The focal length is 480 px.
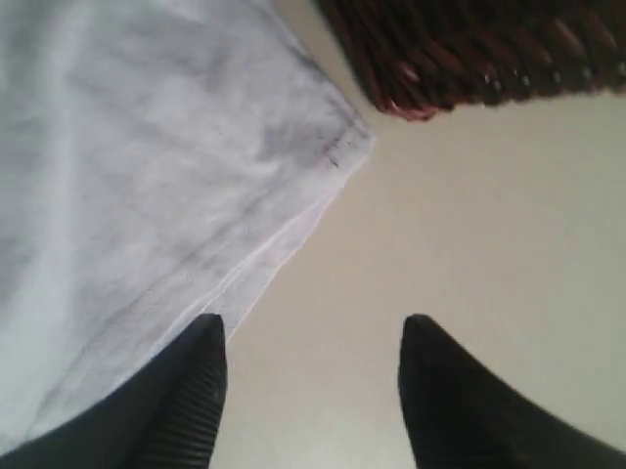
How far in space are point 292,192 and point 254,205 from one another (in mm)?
24

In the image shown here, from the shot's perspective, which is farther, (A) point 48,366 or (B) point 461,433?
(A) point 48,366

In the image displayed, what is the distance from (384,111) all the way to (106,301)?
18.5 cm

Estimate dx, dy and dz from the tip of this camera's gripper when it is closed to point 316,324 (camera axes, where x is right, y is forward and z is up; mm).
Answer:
(1, 153, -29)

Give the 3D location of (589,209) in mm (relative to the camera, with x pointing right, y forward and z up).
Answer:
(240, 421, 5)

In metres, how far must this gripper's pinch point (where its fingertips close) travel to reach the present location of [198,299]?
0.129

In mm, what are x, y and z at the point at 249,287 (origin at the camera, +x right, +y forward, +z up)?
(-32, 250, -38)

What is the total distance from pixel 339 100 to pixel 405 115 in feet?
0.141

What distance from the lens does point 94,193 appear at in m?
0.209

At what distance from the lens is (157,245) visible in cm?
22.4

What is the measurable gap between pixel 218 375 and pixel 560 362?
0.381 metres

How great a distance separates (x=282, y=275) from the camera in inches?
10.25

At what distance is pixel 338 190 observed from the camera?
0.278 metres

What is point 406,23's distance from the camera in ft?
0.798

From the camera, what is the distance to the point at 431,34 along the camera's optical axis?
9.34 inches

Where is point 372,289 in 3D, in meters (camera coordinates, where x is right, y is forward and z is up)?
(0.037, 0.294, -0.046)

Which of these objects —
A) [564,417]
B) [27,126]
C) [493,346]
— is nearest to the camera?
[27,126]

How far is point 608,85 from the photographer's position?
0.192 metres

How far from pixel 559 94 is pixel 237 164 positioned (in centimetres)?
15.1

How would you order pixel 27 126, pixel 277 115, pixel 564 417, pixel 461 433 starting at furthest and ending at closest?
pixel 564 417 > pixel 277 115 > pixel 27 126 > pixel 461 433

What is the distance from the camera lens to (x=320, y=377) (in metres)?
0.276

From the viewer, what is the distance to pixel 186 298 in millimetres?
233

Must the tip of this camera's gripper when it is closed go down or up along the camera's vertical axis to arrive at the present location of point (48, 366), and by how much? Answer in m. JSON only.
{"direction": "down", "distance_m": 0.029}

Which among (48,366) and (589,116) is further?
(589,116)

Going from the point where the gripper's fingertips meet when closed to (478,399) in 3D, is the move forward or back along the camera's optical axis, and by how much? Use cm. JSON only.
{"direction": "back", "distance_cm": 4.0}

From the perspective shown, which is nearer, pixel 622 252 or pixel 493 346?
pixel 493 346

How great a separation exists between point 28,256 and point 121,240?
0.036 m
